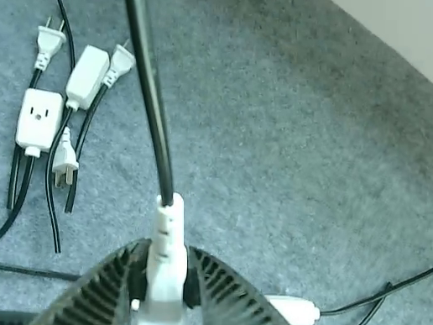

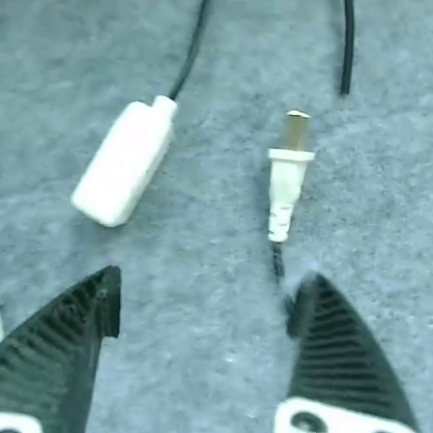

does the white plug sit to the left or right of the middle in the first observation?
left
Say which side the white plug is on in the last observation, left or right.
left
